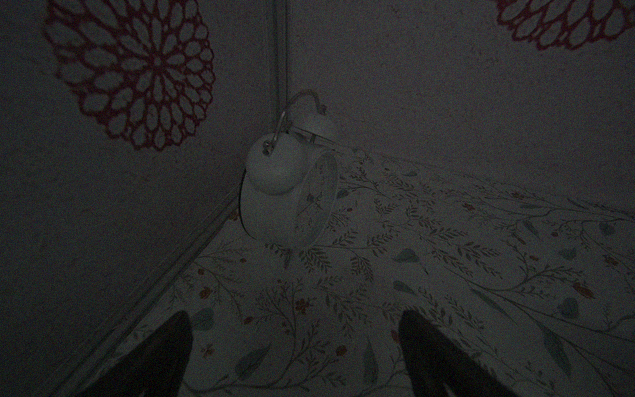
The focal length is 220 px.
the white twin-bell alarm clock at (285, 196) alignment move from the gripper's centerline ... left 0.5 inches; up 0.3 inches
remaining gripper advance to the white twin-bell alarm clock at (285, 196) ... 3.8 inches
